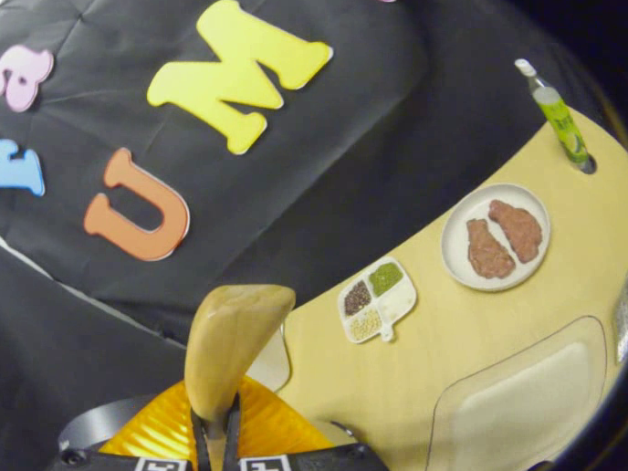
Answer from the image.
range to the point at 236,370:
91 millimetres
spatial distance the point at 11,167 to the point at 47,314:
557 millimetres
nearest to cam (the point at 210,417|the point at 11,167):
The point at 210,417
